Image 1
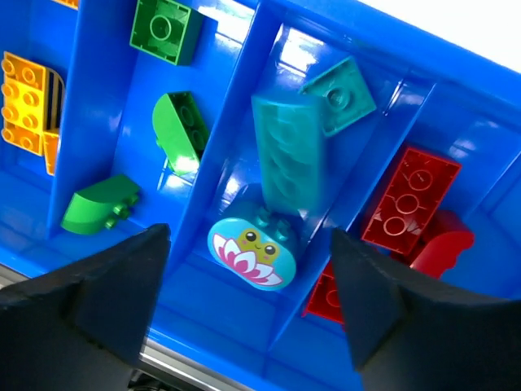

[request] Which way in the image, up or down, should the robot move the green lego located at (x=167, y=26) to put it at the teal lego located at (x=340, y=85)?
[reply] Down.
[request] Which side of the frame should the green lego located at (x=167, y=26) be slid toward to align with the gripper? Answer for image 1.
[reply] Right.
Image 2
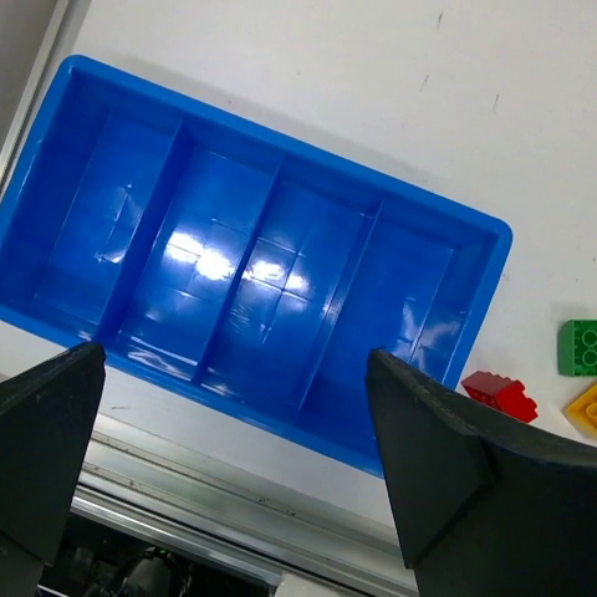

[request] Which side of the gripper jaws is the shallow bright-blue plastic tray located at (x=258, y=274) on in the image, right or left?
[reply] Right.
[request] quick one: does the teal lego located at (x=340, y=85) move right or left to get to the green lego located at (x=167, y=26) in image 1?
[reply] Left.
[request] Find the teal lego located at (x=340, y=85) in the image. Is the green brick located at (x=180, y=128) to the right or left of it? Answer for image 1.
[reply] Left.
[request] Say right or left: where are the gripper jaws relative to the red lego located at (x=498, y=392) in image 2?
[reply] Left.
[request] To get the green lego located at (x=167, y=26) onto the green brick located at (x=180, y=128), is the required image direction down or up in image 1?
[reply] Down.
